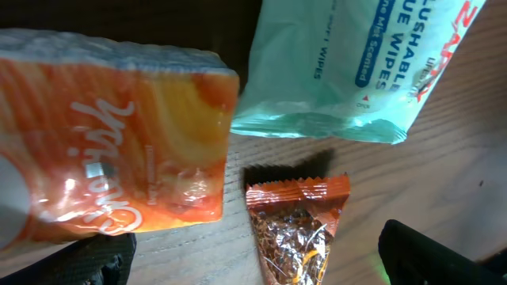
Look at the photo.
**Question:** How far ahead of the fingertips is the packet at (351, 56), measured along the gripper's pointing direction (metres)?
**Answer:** 0.009 metres

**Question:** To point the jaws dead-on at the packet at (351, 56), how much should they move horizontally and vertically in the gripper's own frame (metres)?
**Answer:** 0.030 metres to the right and 0.062 metres up

